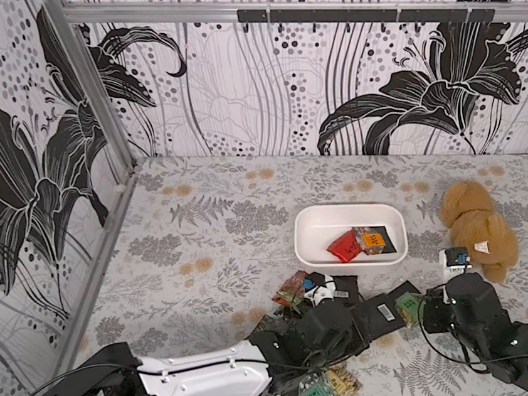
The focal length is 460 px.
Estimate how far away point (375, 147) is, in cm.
125.8
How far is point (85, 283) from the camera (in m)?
1.061
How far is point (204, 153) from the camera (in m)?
1.261
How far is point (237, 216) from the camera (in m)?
1.127
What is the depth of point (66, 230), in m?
0.990
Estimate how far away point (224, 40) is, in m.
1.009
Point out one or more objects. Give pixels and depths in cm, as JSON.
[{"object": "black bar on rail", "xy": [455, 16], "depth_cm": 92.5}]
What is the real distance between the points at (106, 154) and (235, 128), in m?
0.334
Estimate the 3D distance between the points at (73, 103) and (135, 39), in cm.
19.7
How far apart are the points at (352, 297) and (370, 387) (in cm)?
17.9
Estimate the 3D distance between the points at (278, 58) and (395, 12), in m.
0.284
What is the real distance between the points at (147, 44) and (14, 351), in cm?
66.8
